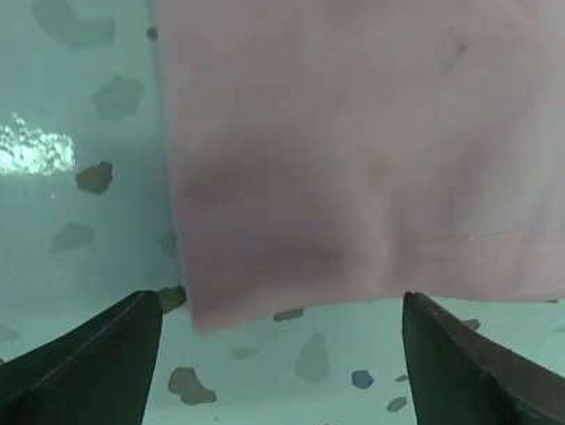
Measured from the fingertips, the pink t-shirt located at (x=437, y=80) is seventy-nine millimetres away.
